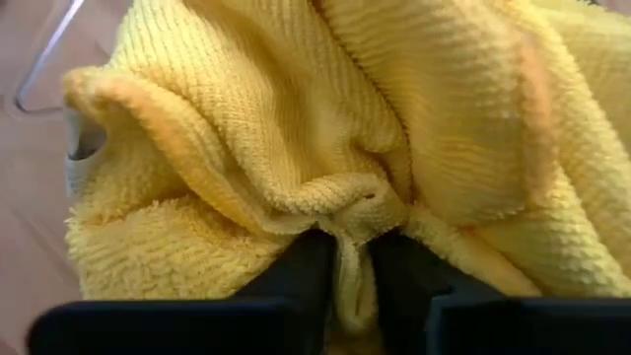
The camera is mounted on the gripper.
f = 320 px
For the spot at pixel [368, 104] versus the spot at pixel [15, 259], closer to the camera is the spot at pixel [368, 104].
The yellow microfiber towel near [325, 128] sits 8.7 centimetres from the camera.
The spot at pixel [315, 295] appears at a camera distance of 6.4 centimetres.
The distance from the camera to the spot at pixel [385, 133] is 8.4 centimetres.
The picture puts the spot at pixel [177, 145] at a depth of 7.7 centimetres.
The distance separating the spot at pixel [199, 242] and the spot at pixel [385, 133] is roughly 5.5 centimetres.
